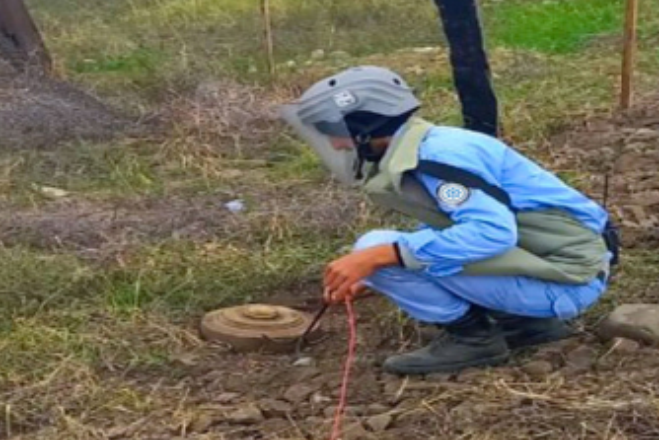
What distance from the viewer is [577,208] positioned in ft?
13.3

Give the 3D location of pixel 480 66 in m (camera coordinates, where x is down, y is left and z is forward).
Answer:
(-0.70, -0.69, 5.80)

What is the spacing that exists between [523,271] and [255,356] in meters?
1.08

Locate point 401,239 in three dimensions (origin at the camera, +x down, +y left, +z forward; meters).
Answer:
(0.06, -0.22, 3.92)

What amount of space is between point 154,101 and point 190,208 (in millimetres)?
2383

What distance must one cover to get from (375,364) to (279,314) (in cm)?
52

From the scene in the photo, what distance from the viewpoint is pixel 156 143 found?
24.1 feet

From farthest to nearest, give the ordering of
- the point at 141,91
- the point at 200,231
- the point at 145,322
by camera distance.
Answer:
the point at 141,91 → the point at 200,231 → the point at 145,322

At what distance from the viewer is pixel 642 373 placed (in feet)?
13.0

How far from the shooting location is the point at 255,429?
391cm

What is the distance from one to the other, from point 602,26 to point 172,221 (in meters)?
5.61

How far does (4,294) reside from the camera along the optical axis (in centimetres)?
504

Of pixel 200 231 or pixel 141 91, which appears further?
pixel 141 91

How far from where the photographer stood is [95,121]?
25.1 ft

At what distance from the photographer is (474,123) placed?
19.5ft

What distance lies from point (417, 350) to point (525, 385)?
531mm

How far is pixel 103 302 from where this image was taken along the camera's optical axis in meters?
4.99

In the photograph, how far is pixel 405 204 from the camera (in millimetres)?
3937

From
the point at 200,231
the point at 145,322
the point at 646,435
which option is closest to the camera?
the point at 646,435

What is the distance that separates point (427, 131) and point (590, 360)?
38.1 inches

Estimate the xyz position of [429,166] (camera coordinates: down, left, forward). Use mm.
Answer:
(-156, -292, 3753)

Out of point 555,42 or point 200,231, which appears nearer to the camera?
point 200,231

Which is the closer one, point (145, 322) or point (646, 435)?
point (646, 435)
